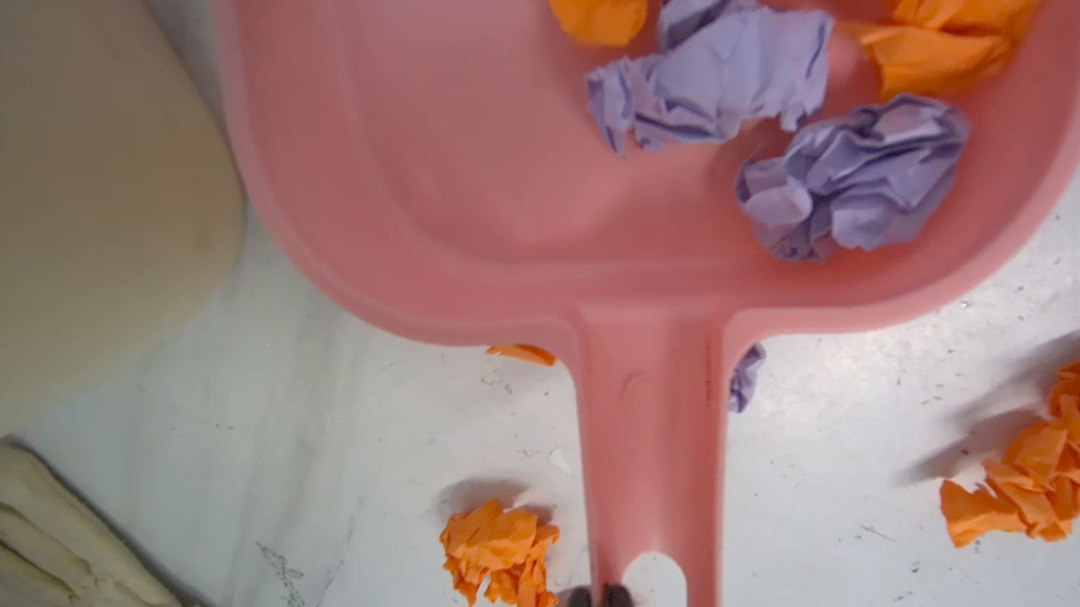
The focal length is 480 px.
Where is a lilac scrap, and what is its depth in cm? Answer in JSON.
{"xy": [857, 185], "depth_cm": 8.9}
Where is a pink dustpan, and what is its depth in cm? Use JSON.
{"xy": [410, 102], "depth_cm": 11.8}
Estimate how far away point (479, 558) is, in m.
0.17
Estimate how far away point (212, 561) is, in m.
0.24
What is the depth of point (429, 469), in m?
0.19
